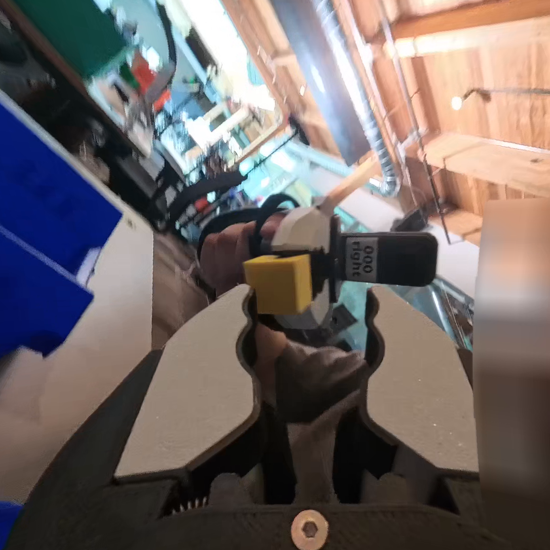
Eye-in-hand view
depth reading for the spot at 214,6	218.7 in.
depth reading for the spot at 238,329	4.0 in.
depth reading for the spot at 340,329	121.0 in.
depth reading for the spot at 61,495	2.3 in.
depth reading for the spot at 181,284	119.5 in.
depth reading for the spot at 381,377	3.0 in.
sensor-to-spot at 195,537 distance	1.8 in.
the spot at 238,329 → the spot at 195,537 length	2.3 in.
